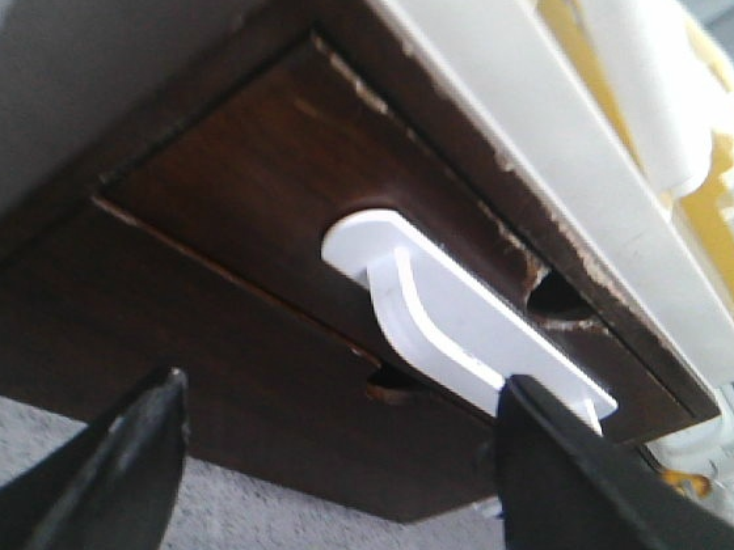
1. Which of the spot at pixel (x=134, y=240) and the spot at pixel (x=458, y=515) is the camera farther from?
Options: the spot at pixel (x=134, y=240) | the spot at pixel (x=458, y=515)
the spot at pixel (x=458, y=515)
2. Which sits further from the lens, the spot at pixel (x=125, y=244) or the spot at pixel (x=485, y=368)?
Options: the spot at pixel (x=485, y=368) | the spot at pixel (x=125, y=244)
the spot at pixel (x=485, y=368)
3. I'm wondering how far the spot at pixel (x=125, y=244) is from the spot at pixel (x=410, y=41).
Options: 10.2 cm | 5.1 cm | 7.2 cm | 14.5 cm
10.2 cm
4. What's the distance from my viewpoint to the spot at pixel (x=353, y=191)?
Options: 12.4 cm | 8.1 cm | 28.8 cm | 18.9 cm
18.9 cm
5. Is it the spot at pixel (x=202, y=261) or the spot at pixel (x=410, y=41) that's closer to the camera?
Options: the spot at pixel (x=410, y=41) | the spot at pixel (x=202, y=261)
the spot at pixel (x=410, y=41)
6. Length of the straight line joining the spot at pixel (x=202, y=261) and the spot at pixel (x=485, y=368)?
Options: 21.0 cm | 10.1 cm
10.1 cm
